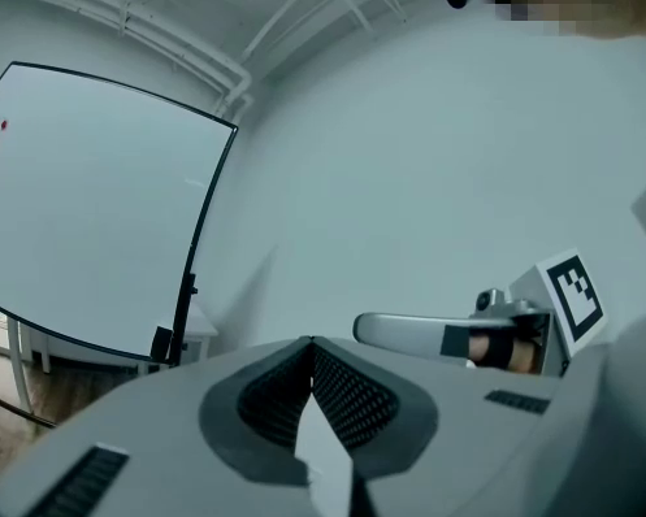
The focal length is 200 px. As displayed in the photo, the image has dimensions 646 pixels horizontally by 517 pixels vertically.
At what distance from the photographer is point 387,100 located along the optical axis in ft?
2.83

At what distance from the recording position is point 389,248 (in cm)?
72.5

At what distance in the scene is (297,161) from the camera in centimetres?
124.7

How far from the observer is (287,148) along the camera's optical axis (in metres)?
1.37

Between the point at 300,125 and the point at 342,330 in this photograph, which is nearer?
the point at 342,330

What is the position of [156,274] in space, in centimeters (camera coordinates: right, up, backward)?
(-53.7, -6.4, -51.7)

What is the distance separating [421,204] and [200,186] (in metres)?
0.80

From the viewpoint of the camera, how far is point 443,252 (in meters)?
0.60

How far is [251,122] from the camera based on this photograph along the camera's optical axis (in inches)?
77.69

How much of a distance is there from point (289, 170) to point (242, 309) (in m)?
1.01

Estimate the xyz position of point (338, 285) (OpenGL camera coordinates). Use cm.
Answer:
(6.6, -11.3, -82.9)

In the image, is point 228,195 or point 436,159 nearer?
point 436,159

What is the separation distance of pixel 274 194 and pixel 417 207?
982 millimetres

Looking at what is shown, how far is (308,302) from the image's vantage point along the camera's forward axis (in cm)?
90.6

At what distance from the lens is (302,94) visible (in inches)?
59.49

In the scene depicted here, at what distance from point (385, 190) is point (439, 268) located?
0.39 meters

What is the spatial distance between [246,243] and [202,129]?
3.058 ft

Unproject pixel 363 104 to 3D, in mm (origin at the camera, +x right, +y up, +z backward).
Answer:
(257, 919, -969)

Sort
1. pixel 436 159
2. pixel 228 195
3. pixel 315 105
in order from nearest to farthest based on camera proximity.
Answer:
pixel 436 159
pixel 315 105
pixel 228 195

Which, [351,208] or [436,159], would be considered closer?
[436,159]

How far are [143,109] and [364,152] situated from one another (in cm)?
98.5

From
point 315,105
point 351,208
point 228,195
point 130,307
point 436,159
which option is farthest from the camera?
point 228,195

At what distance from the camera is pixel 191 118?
1.751ft
